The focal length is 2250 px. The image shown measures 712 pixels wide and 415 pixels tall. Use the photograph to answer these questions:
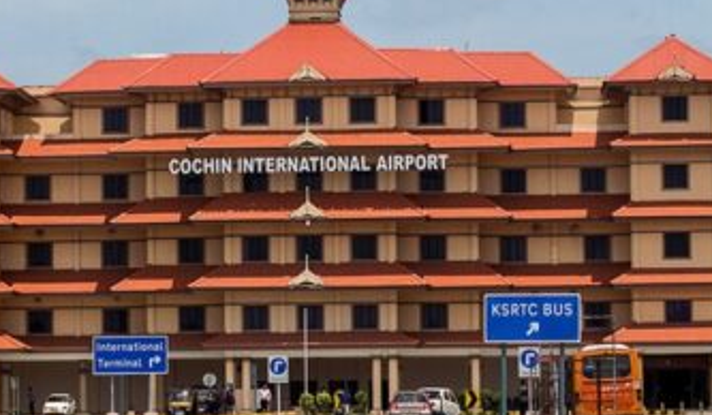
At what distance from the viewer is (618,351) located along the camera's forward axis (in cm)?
6716

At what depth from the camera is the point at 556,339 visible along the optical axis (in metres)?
26.8

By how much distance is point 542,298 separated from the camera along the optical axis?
88.3ft

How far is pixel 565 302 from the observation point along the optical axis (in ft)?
87.8
